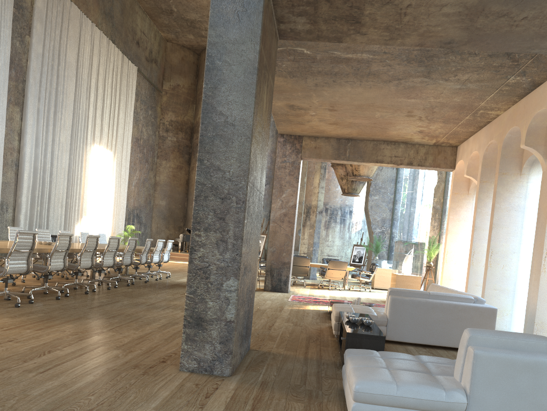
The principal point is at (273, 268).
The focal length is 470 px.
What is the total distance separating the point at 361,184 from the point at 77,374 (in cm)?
1802

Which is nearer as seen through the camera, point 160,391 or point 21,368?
point 160,391

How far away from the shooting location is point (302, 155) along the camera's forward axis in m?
11.4

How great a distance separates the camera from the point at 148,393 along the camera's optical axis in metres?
3.35

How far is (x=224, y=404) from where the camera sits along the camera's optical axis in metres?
3.25

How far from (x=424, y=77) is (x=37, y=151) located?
40.6 ft

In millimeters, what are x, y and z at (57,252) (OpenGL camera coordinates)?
(-3323, 258, -7238)

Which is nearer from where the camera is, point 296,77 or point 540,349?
point 540,349

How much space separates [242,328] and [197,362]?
0.56 metres

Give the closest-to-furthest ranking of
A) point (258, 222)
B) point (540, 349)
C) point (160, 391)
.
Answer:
point (540, 349), point (160, 391), point (258, 222)

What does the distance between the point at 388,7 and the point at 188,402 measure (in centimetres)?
364

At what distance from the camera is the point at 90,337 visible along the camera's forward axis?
489cm

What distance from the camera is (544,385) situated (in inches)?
109

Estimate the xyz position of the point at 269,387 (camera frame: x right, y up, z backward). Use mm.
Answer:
(-32, -942, -3752)

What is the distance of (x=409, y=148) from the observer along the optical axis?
440 inches

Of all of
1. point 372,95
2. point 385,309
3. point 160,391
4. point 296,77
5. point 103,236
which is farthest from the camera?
point 103,236

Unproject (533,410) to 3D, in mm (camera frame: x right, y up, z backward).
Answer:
(1549, -838, -2792)

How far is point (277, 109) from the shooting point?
31.0ft

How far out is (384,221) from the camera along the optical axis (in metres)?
17.6

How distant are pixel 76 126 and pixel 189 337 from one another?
15457mm

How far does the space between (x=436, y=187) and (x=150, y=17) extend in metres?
16.4

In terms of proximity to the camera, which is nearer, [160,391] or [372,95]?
[160,391]

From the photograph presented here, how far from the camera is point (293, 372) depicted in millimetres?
4257
